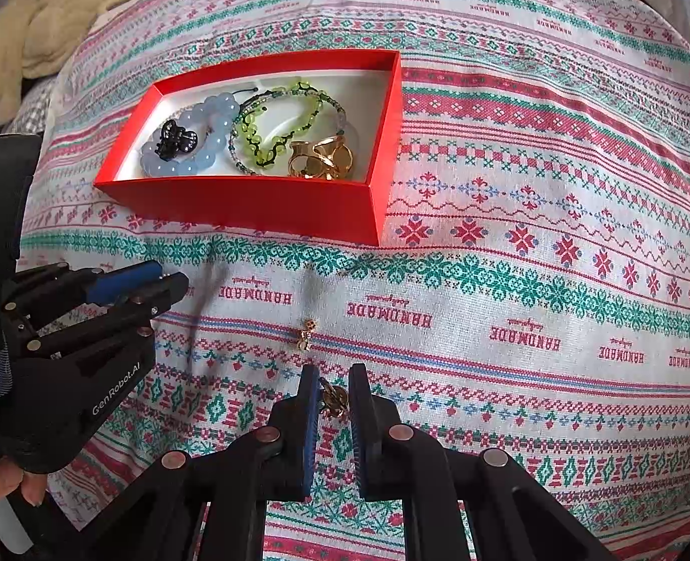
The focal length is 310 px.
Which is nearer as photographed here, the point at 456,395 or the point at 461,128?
the point at 456,395

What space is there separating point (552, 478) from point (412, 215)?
180mm

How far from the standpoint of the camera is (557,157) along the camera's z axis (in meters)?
0.165

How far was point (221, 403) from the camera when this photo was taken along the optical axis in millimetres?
162

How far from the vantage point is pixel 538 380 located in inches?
5.59

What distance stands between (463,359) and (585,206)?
135 millimetres

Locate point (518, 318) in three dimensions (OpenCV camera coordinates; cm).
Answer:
(9.5, 2.0, 14.9)

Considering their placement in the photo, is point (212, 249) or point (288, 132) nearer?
point (288, 132)

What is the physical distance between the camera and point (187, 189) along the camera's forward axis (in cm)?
15.0

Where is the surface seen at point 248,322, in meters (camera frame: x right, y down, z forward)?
(-0.057, 0.025, 0.174)

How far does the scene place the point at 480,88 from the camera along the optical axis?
0.188 metres

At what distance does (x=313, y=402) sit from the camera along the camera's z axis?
0.310ft

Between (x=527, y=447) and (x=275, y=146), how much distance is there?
0.220m

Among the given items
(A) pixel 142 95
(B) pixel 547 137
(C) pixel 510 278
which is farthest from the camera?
(A) pixel 142 95

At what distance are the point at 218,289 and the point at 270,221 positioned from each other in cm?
5.4

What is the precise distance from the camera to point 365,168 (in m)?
0.142

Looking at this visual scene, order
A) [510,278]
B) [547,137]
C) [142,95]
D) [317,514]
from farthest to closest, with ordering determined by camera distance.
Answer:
1. [142,95]
2. [547,137]
3. [510,278]
4. [317,514]

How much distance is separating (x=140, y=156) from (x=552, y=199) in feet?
0.950

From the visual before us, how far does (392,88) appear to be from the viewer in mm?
134

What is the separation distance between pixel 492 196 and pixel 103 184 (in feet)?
0.845

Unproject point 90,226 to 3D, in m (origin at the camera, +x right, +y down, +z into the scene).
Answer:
(-0.227, -0.053, 0.204)

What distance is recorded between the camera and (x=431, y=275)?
0.156m

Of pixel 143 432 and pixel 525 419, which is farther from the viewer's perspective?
pixel 143 432
